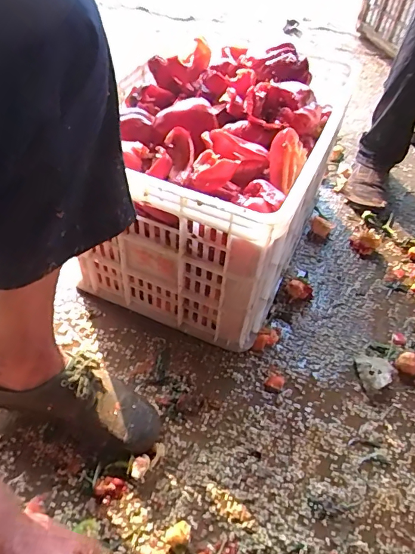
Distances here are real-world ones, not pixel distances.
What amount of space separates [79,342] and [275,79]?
0.511 meters

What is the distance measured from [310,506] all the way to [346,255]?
44.9 cm

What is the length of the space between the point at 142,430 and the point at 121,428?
26 mm

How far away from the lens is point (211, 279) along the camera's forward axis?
0.598 m

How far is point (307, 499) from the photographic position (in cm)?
55.2

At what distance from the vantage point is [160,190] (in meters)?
0.507

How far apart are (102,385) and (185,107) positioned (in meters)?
0.405

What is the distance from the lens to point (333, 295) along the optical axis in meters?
0.764

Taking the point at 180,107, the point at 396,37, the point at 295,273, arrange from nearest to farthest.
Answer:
1. the point at 180,107
2. the point at 295,273
3. the point at 396,37

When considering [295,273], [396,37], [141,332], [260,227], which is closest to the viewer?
[260,227]

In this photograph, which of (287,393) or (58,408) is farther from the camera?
(287,393)

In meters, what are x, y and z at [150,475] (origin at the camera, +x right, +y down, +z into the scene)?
(-0.072, 0.252, 0.561)

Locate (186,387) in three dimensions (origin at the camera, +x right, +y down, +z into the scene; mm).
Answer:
(-30, 161, 643)

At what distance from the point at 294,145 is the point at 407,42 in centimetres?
33.1

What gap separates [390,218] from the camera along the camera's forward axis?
0.882 m

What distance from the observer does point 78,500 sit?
540 millimetres

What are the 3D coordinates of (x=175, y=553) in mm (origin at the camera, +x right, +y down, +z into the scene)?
(-37, 317, 507)

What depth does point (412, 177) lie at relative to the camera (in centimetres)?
96.5

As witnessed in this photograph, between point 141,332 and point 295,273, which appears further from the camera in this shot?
point 295,273

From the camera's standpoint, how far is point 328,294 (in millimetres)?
766

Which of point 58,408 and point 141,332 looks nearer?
point 58,408

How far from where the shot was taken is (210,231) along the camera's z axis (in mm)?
537

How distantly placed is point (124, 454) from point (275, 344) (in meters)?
0.275
